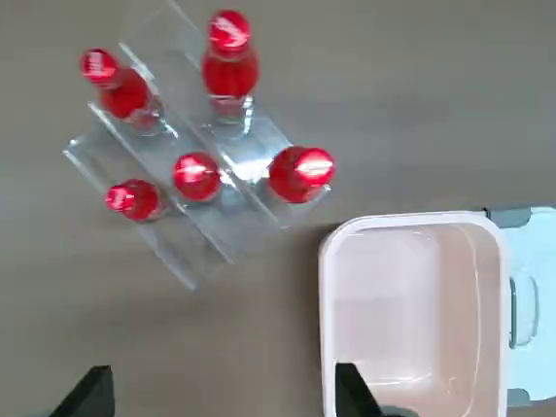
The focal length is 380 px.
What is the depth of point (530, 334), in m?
0.614
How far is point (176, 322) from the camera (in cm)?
60.2
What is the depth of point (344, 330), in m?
0.608
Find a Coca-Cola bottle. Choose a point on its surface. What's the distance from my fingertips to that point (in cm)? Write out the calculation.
Where the fingertips would meet: pixel (227, 366), depth ≈ 15.6 cm
Coca-Cola bottle: pixel (126, 97), depth ≈ 36.2 cm
Ahead = object depth - fingertip depth = 36.2 - 15.6 = 20.6 cm
Right of the fingertips ≈ -10.9 cm
Down from the fingertips ≈ -18.7 cm
Straight-line distance = √(ahead² + right² + down²) = √(20.6² + (-10.9)² + (-18.7)²) = 29.9 cm
